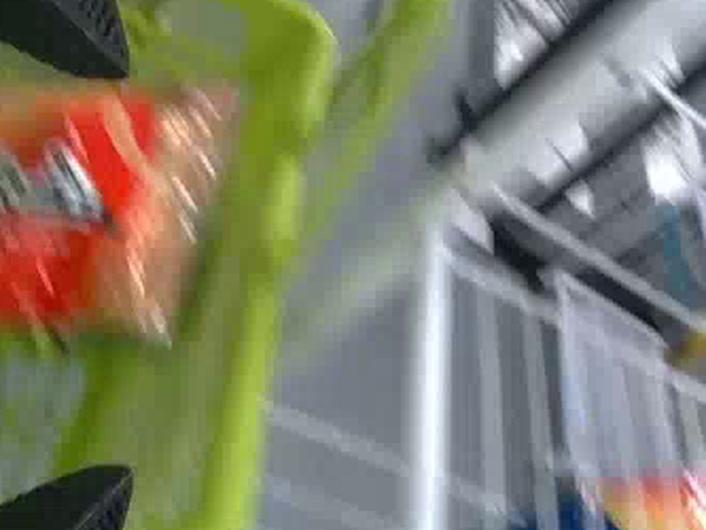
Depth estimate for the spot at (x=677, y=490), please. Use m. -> 0.362
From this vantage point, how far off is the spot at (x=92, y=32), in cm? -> 14.3
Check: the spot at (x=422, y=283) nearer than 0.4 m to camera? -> yes
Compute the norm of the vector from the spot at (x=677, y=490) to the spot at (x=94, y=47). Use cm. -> 31.9
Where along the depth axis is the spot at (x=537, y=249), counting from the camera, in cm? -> 213.5
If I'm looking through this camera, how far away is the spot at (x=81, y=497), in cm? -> 15.6
